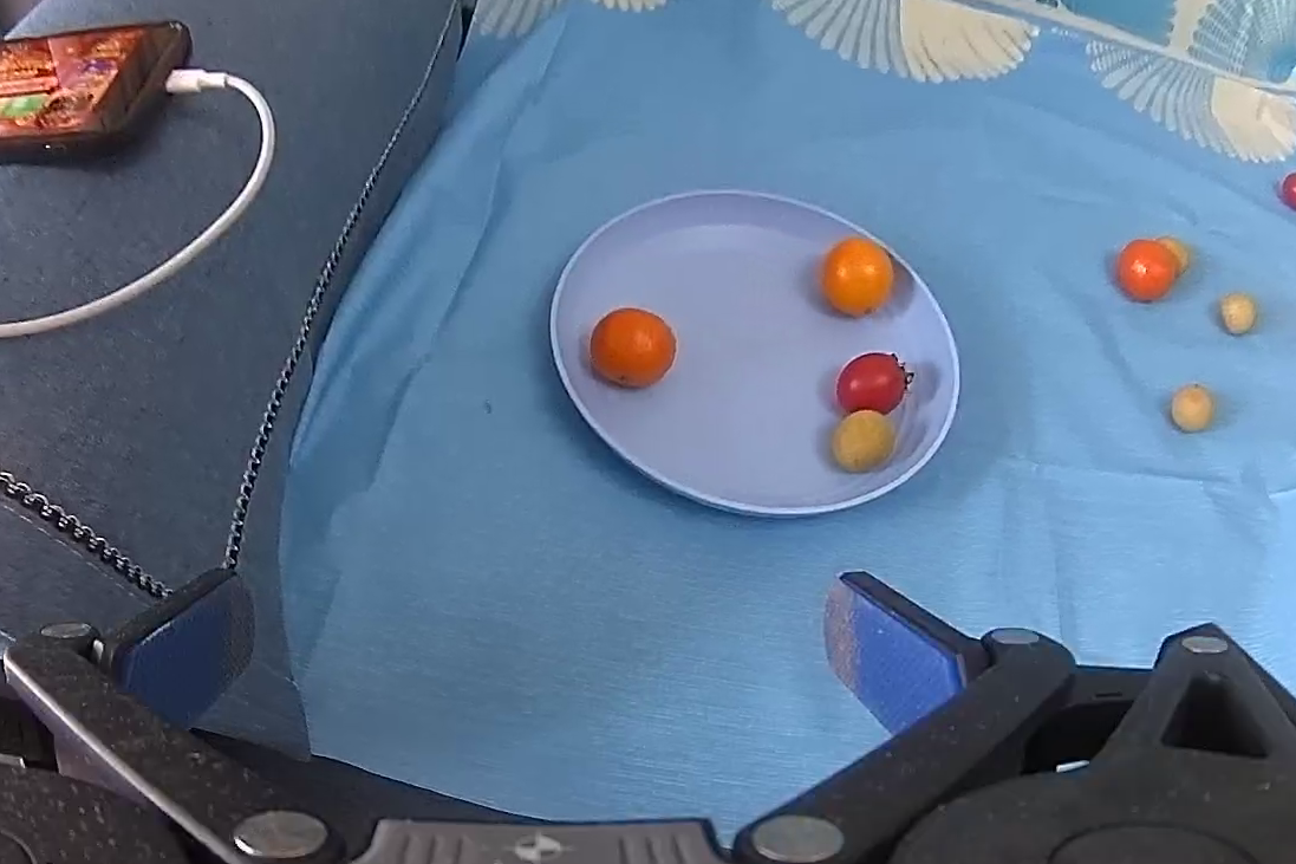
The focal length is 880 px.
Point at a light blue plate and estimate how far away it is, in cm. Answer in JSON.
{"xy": [736, 427], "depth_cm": 38.4}
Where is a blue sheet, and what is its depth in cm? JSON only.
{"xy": [513, 624], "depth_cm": 33.0}
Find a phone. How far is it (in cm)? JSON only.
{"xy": [34, 97], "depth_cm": 27.9}
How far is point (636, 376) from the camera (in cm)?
38.4
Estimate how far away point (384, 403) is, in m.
0.397
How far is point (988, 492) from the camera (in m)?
0.364
